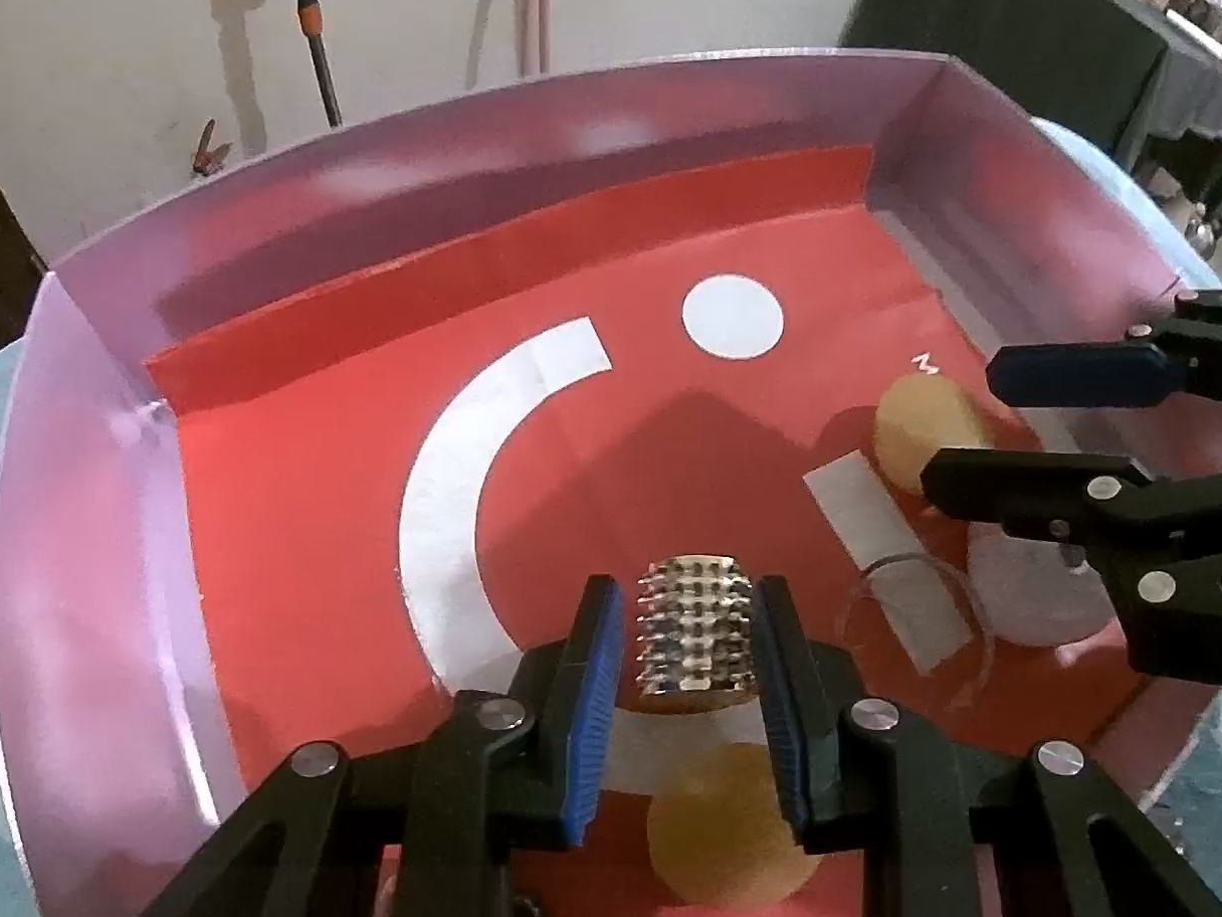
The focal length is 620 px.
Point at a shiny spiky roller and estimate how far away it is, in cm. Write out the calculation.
Position in the image: (695, 596)
Opposite edges: (696, 555), (696, 694)
Span in the image = 694 - 555 = 139 px
Real span ≈ 2.6 cm
Depth = focal length · real span / span in the image = 620 · 2.6 / 139 = 11.6 cm
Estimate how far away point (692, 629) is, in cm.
10.9
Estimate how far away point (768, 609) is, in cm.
10.5
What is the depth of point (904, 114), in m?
0.21
